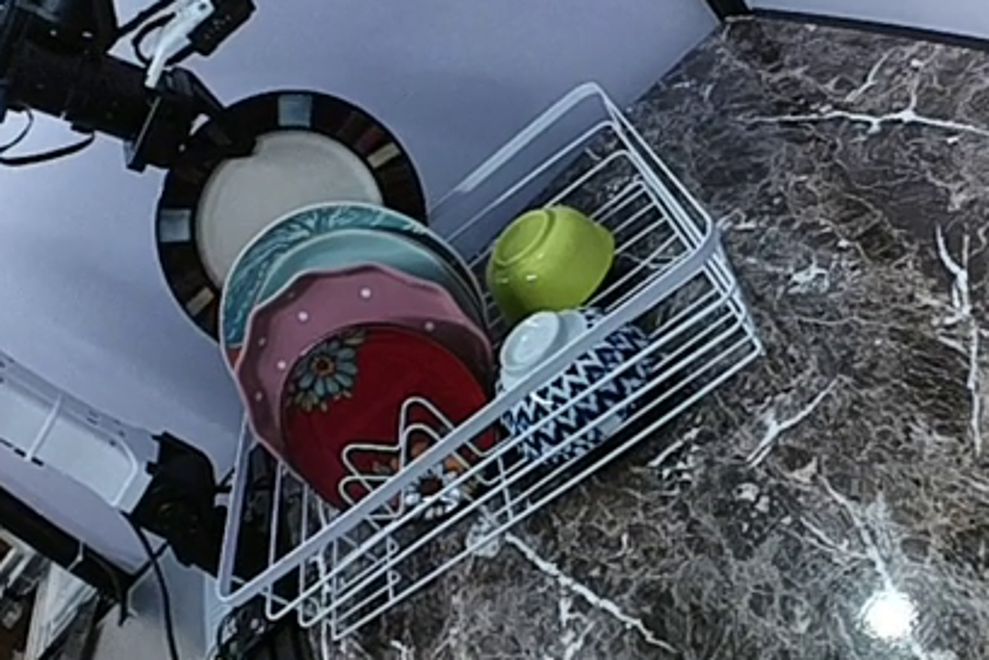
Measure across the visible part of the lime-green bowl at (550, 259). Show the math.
Real size ≈ 10.1 cm
Opposite edges: (488, 273), (613, 246)
Size in the image = sqrt((613 - 488)^2 + (273 - 246)^2) = 128 px
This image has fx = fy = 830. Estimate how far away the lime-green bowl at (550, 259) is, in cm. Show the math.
Distance from the camera = focal length * real size / size in the image = 830 * 10.1 / 128 = 65.5 cm
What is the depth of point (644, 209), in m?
0.719
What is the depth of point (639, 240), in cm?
69.2
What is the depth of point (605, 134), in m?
0.871
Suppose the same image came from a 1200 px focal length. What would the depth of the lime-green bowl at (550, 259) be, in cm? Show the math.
Distance from the camera = focal length * real size / size in the image = 1200 * 10.1 / 128 = 94.7 cm
